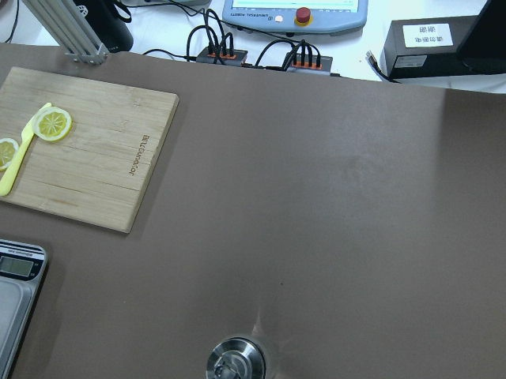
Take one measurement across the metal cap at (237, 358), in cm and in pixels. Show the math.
True size ≈ 4.8 cm
Edges: (209, 358), (263, 358)
Size in the image = 263 - 209 = 54 px
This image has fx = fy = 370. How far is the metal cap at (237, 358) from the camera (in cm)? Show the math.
Distance = focal length × true size / size in the image = 370 × 4.8 / 54 = 32.9 cm
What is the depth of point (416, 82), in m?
0.696
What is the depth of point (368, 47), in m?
0.732
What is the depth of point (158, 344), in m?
0.490
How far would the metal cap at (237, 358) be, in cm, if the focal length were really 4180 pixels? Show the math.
Distance = focal length × true size / size in the image = 4180 × 4.8 / 54 = 371.6 cm
